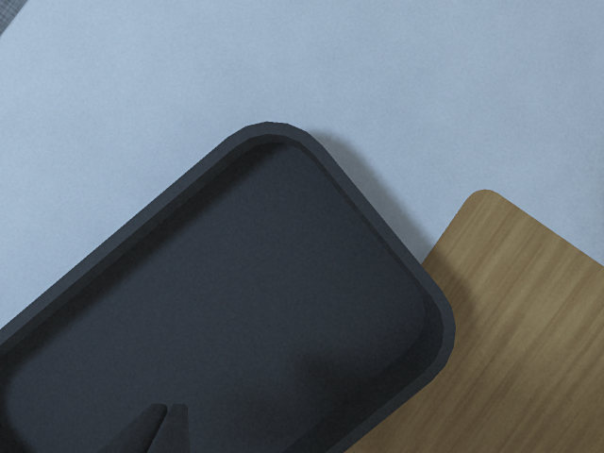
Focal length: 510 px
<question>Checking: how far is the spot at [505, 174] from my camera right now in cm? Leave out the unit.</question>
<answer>22</answer>
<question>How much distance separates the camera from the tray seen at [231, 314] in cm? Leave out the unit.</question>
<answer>22</answer>
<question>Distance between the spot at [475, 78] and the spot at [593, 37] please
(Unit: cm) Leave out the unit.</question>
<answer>5</answer>
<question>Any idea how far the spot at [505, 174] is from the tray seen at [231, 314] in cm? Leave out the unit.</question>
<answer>13</answer>
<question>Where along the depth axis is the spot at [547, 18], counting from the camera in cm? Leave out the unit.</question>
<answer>22</answer>
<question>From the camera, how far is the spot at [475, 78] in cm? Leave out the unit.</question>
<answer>22</answer>
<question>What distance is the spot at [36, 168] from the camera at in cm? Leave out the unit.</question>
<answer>22</answer>
